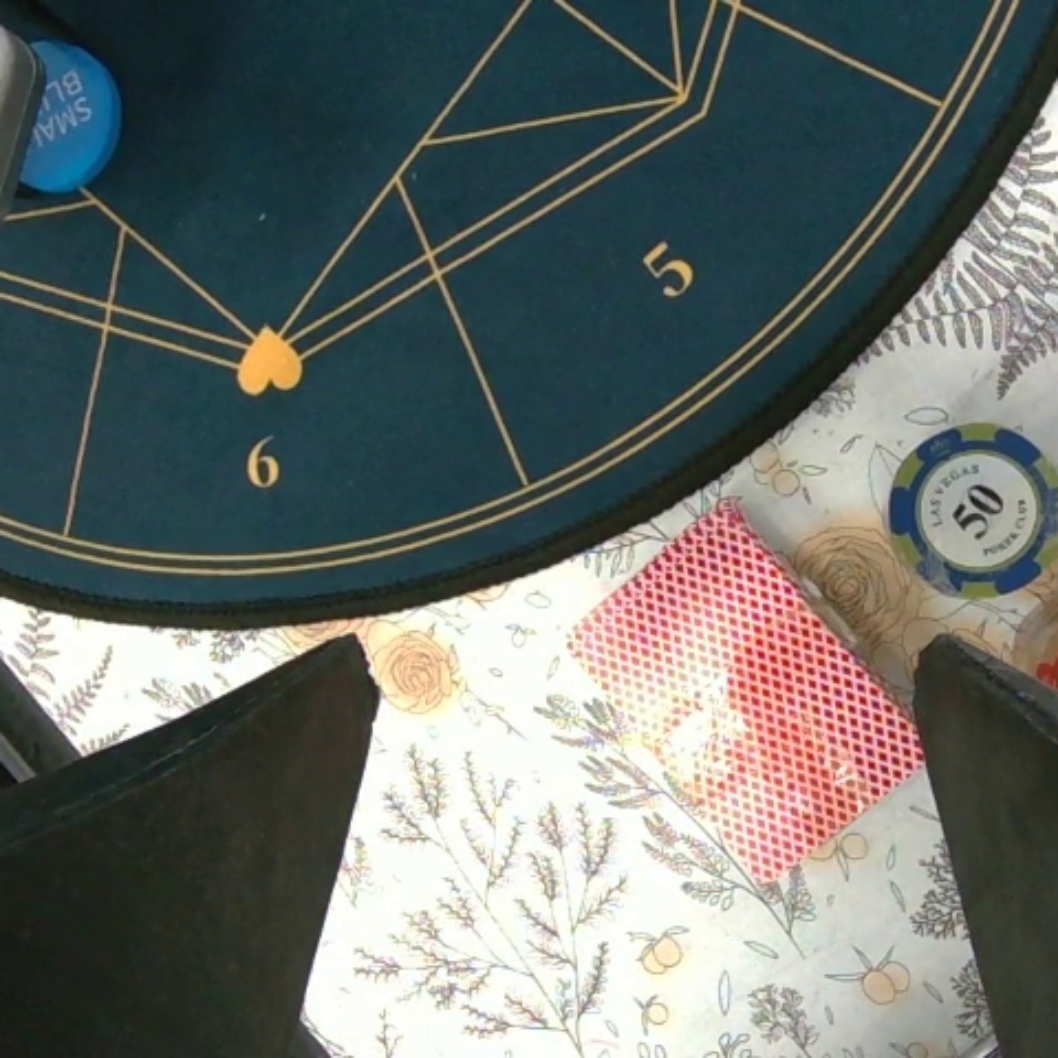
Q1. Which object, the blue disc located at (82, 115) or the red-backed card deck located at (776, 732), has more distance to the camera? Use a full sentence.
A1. As for the blue disc located at (82, 115) and the red-backed card deck located at (776, 732), the farther away is the blue disc.

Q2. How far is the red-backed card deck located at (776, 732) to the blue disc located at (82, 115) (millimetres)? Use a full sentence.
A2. Between the red-backed card deck located at (776, 732) and the blue disc located at (82, 115), the distance is 303 mm.

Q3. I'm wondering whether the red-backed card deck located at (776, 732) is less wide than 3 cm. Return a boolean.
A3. false

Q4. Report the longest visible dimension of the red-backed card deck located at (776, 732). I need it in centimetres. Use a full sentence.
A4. The span of the red-backed card deck located at (776, 732) along its longest direction is 9.2 cm.

